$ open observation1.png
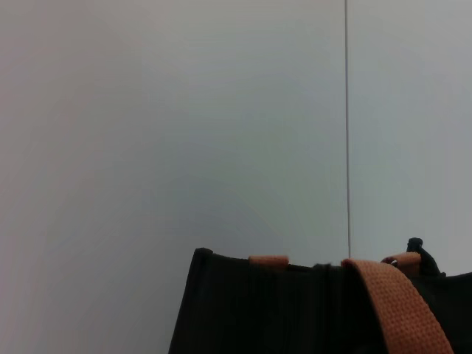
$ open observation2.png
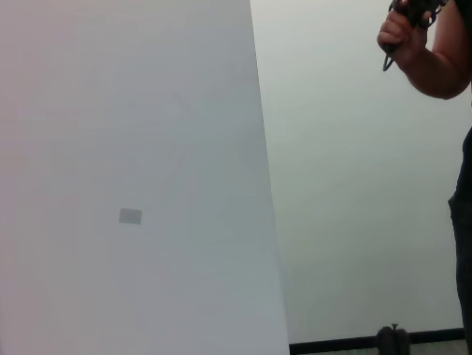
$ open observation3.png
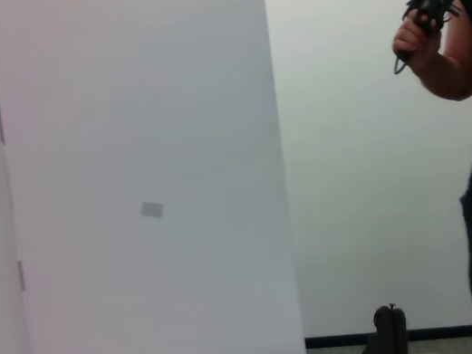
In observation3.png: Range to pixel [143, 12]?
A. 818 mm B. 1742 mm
A.

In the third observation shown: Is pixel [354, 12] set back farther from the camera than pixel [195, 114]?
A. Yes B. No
A.

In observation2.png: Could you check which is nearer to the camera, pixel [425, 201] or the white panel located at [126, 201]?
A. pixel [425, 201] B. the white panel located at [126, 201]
B.

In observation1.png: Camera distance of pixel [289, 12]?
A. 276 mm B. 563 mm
B.

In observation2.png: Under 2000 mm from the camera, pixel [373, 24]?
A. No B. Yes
A.

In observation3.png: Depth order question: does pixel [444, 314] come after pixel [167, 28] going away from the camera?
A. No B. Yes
B.

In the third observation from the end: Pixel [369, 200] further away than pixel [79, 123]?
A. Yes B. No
A.

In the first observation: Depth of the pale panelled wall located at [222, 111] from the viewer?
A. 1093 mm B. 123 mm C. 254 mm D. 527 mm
D.

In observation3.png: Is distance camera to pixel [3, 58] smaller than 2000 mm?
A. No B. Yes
B.

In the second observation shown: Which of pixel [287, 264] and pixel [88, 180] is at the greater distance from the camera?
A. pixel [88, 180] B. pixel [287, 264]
B.

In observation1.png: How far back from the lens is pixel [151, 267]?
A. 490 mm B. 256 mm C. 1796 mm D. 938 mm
A.

